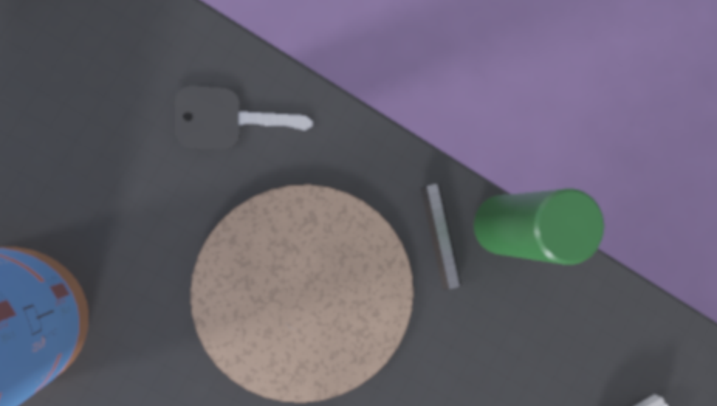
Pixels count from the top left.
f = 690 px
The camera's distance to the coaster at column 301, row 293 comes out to three hundred three millimetres.
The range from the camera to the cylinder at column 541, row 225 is two hundred forty-one millimetres.
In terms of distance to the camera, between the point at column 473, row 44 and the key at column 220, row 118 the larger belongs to the point at column 473, row 44.
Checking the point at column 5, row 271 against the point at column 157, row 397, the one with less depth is the point at column 5, row 271.
